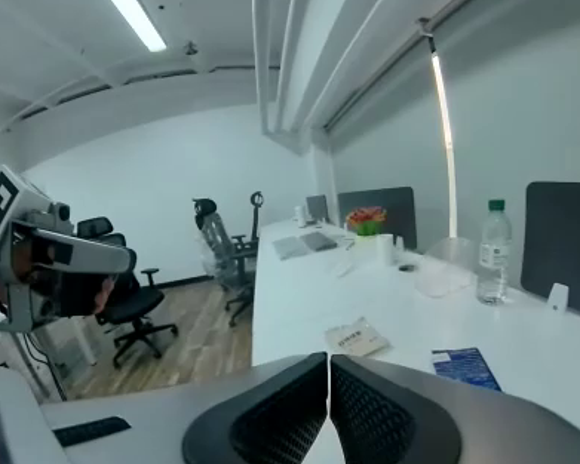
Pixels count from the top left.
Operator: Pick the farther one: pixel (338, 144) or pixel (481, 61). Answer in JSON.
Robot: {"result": "pixel (338, 144)"}
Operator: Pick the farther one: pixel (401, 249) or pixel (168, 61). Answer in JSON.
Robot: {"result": "pixel (168, 61)"}
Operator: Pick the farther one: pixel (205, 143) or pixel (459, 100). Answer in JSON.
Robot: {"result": "pixel (205, 143)"}
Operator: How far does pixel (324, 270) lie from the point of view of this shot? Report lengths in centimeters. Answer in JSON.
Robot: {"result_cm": 77.6}
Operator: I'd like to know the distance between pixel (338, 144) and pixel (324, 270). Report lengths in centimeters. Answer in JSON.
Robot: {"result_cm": 179.8}
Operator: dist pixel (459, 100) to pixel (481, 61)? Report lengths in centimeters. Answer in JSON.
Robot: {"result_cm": 18.2}
